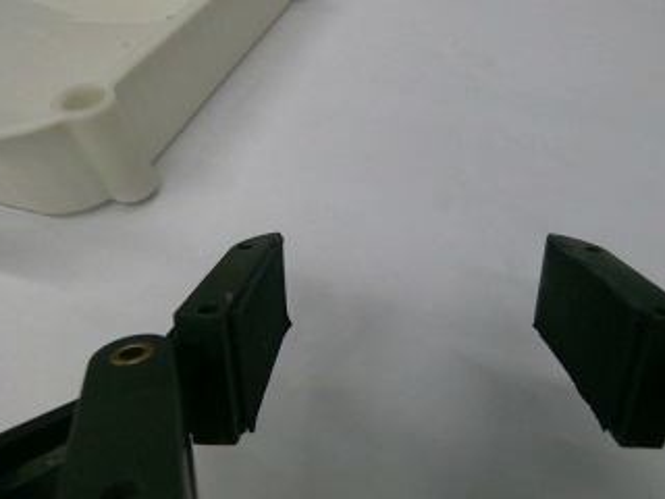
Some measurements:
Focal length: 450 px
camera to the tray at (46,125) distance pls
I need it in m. 0.130m
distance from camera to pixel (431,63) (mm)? 203mm
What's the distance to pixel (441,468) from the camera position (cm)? 10.2cm
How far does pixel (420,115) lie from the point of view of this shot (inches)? 7.1in
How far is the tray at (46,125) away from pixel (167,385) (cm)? 10.3cm
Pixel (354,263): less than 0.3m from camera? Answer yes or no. Yes
